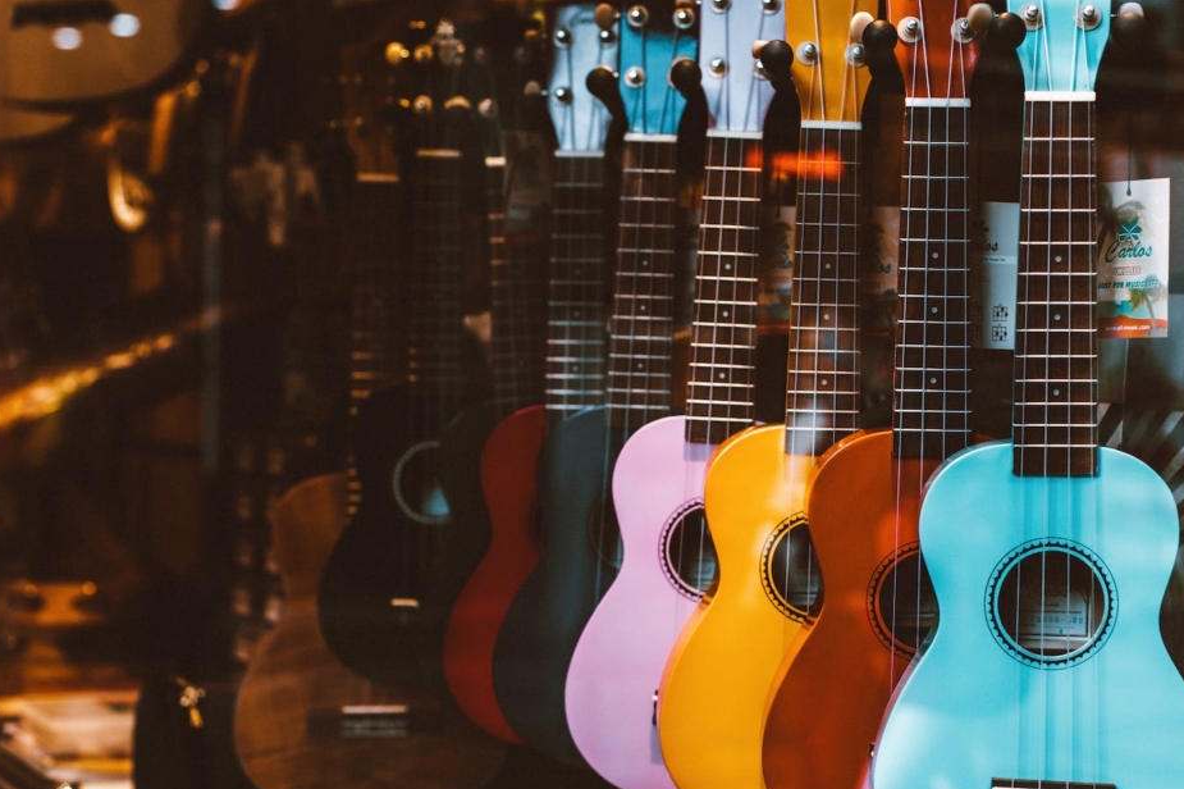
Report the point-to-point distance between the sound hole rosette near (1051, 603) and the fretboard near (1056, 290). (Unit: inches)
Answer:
~6.6in.
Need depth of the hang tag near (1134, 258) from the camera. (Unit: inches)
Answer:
~32.3in.
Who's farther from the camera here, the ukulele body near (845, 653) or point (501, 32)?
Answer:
Point (501, 32).
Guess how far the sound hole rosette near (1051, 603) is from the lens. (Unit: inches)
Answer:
~31.2in.
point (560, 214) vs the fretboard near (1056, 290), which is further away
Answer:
Point (560, 214).
